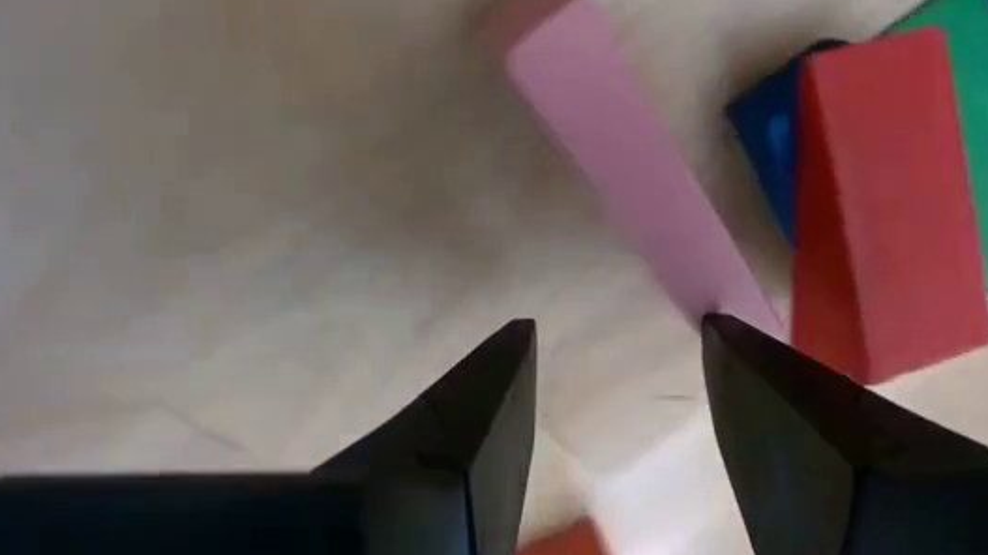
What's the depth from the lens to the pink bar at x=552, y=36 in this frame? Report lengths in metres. 0.090 metres.
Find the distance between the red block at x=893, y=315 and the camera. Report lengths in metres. 0.108 metres.
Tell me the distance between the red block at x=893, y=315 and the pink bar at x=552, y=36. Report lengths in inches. 3.0 inches.
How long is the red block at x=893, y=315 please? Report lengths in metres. 0.060 metres.
